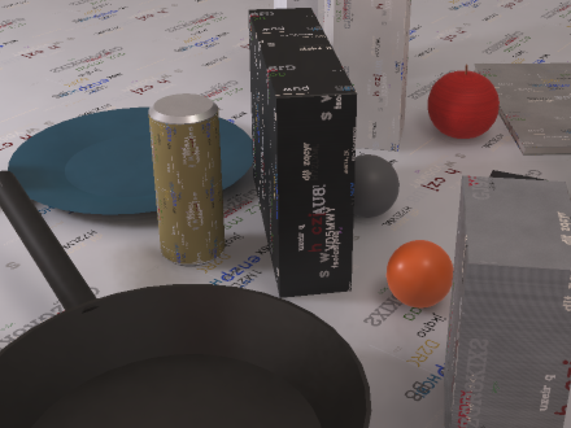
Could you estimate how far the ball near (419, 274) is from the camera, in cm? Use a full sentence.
The depth of the ball near (419, 274) is 65.1 cm.

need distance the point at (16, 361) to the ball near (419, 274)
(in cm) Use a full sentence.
The distance separating the point at (16, 361) and the ball near (419, 274) is roughly 28.1 cm.

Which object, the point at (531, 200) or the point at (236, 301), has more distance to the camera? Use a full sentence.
Between the point at (531, 200) and the point at (236, 301), the greater distance from the camera belongs to the point at (236, 301).

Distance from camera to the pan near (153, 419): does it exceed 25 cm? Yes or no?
Yes.

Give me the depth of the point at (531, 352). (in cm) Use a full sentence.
Along the camera's viewing axis, the point at (531, 352) is 47.7 cm out.

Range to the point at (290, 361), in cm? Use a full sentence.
In this image, the depth of the point at (290, 361) is roughly 60.8 cm.

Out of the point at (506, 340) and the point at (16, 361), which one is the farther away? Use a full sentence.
Between the point at (506, 340) and the point at (16, 361), the object deeper in the scene is the point at (16, 361).

